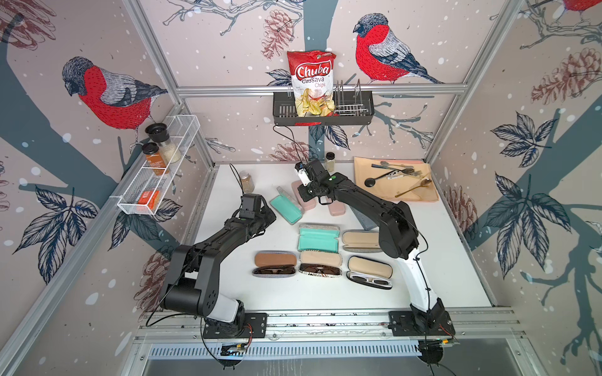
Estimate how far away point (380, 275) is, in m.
0.833
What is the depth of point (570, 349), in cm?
60.7
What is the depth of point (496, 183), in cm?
82.7
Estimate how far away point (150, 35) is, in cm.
78.0
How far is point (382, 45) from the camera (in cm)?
85.5
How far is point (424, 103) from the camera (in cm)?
104.8
